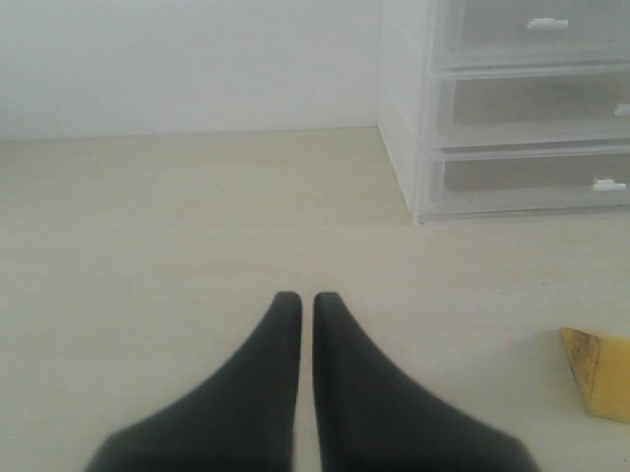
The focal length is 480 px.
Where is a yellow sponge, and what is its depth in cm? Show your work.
Position in the image: (598, 356)
Edges: (594, 331), (594, 415)
Size in the image = 415 - 331 = 84 px
Physical size ≈ 5.2 cm
Depth = focal length · physical size / size in the image = 480 · 5.2 / 84 = 29.7 cm
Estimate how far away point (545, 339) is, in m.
0.355
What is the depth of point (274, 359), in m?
0.083
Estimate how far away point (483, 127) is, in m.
0.444
